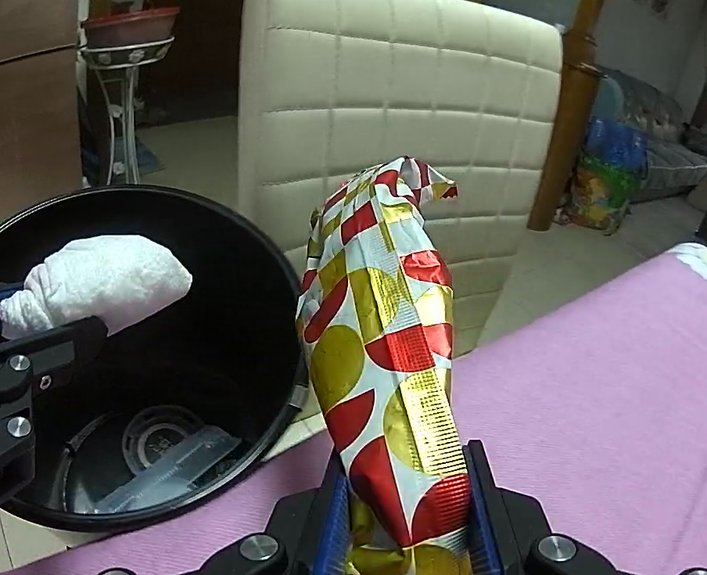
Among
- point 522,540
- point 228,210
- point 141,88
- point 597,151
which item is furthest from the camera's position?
point 141,88

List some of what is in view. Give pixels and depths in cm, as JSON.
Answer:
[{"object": "table", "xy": [605, 405], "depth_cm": 24.7}, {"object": "black bin", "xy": [253, 280], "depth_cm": 29.3}, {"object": "foil wrapper", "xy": [390, 374], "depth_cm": 10.9}]

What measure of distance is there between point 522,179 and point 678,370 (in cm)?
34.1

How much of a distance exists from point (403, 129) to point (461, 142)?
0.082 meters

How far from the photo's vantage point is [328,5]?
1.134ft

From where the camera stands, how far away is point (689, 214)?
3262mm

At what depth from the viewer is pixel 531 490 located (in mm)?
194

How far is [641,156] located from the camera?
87.90 inches

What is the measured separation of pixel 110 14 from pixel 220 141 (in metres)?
1.370

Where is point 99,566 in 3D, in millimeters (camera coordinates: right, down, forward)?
(-99, 98, 140)

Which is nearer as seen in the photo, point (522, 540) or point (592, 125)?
point (522, 540)

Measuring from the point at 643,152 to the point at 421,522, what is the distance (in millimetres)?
2766

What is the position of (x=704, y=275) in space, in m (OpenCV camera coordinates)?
(0.383, -0.025, 0.432)

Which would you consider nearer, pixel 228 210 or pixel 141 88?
pixel 228 210

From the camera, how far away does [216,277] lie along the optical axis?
31.1 centimetres

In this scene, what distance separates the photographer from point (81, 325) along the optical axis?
0.492 ft

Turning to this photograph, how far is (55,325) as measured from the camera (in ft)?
0.475

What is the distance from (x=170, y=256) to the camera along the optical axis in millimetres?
178
